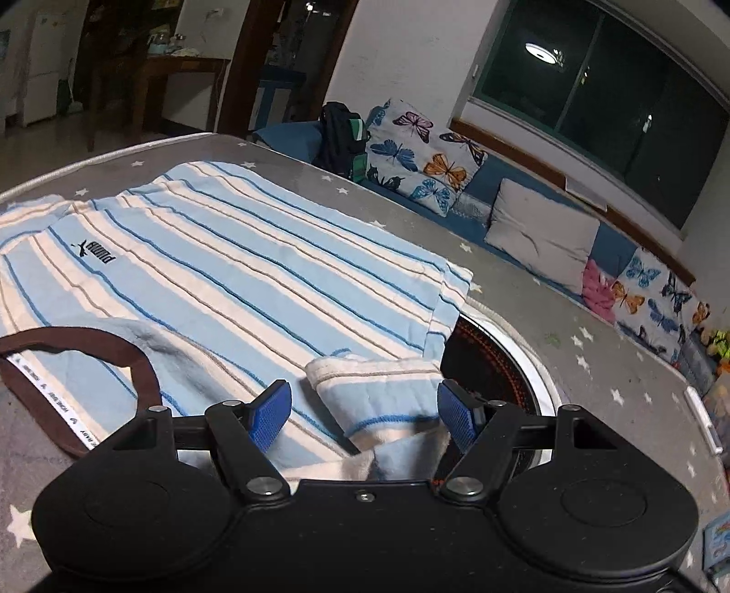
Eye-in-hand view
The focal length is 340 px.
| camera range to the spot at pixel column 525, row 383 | 0.31 m |
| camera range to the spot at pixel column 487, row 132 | 1.96 m |
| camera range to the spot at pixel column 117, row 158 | 0.41 m |
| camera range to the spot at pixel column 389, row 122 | 1.60 m |
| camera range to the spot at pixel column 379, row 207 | 0.53 m |
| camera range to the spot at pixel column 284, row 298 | 0.28 m |
